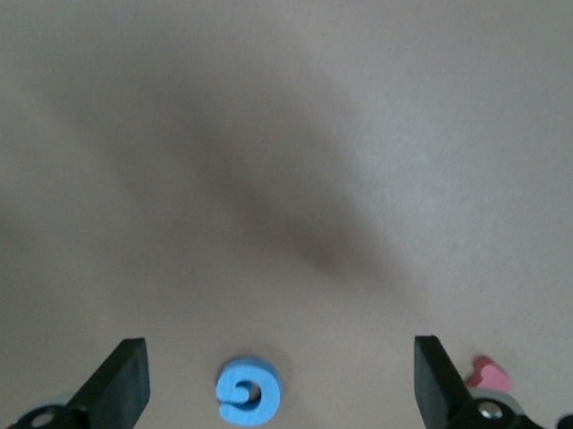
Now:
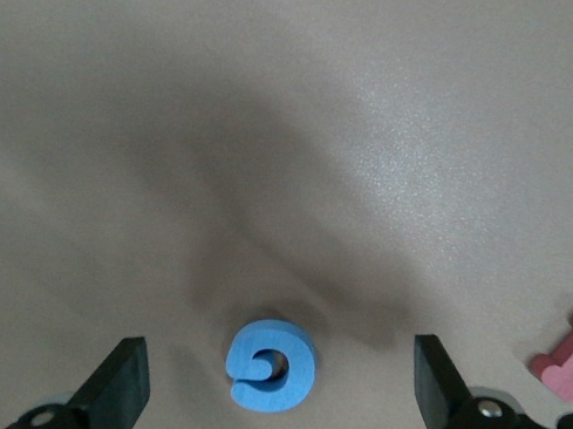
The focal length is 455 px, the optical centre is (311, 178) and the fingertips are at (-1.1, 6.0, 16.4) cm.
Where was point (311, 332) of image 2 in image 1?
[278, 368]
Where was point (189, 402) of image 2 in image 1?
[176, 422]
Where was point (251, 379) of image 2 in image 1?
[234, 402]
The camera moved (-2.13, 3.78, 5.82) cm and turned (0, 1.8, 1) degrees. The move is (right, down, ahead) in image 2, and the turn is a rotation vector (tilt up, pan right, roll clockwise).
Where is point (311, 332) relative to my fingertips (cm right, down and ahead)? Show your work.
In image 1: (278, 368)
Lens distortion: small
With the camera's turn undone = (278, 368) rotated by (0, -1.8, -1) degrees = (267, 369)
Parallax in x = 267 - 311 = -44 px
Pixels from centre = 267 - 311 = -44 px
Depth = (focal length * move right - pixels from centre * move ahead) / parallax = (455 * (-2.13) - (-44) * 5.82) / (-44) = (-969.15 - (-256.08)) / (-44) = -713.07 / (-44) = 16.2 cm
Right of the camera = (x - centre x) * depth / focal length = (311 - 311) * 16.2 / 455 = 0.0 cm
Down from the camera = (y - centre y) * depth / focal length = (332 - 178) * 16.2 / 455 = 5.5 cm
Offset = (right, down, depth) - fingertips = (0.0, 5.5, 16.2) - (-1.1, 6.0, 16.4) = (1.1, -0.5, -0.2) cm
Would closing now pinch that exact spot? yes
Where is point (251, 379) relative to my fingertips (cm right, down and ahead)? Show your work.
In image 1: (234, 402)
Lens distortion: small
With the camera's turn undone = (234, 402) rotated by (0, -1.8, -1) degrees = (223, 405)
Parallax in x = 223 - 251 = -28 px
Pixels from centre = 223 - 311 = -88 px
Depth = (focal length * move right - pixels from centre * move ahead) / parallax = (455 * (-2.13) - (-88) * 5.82) / (-28) = (-969.15 - (-512.16)) / (-28) = -456.99 / (-28) = 16.3 cm
Right of the camera = (x - centre x) * depth / focal length = (251 - 311) * 16.3 / 455 = -2.1 cm
Down from the camera = (y - centre y) * depth / focal length = (379 - 178) * 16.3 / 455 = 7.2 cm
Offset = (right, down, depth) - fingertips = (-2.1, 7.2, 16.3) - (-1.1, 6.0, 16.4) = (-1.0, 1.2, -0.1) cm
Would closing now pinch that exact spot? maybe
